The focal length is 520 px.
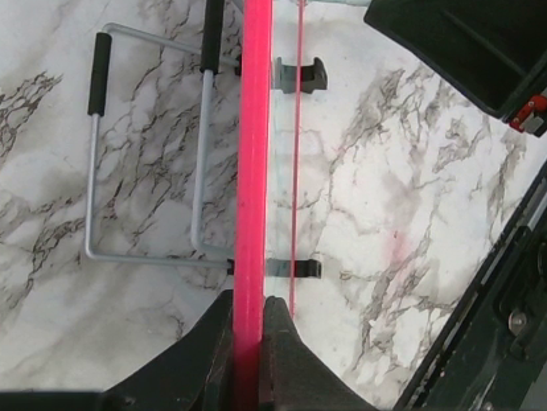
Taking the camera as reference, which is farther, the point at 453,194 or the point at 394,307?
the point at 453,194

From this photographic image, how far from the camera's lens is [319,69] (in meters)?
0.397

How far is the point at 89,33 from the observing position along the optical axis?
13.41 inches

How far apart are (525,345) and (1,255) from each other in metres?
0.519

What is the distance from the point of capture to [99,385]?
321mm

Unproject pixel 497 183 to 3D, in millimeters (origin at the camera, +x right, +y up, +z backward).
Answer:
(240, 23, -558)

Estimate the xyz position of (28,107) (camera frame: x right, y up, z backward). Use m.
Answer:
(-0.149, 0.059, -0.316)

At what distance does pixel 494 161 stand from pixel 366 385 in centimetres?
28.2

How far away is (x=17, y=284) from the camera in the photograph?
0.302m

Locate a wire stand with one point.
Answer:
(152,147)

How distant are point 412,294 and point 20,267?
332 millimetres

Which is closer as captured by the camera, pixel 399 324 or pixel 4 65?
pixel 4 65

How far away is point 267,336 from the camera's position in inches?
4.28

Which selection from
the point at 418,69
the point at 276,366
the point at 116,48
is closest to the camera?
the point at 276,366

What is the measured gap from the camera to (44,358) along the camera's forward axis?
30.6 cm

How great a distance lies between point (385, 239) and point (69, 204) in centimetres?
27.0

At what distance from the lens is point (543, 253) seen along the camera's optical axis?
567 millimetres

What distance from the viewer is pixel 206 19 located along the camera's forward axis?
380 mm
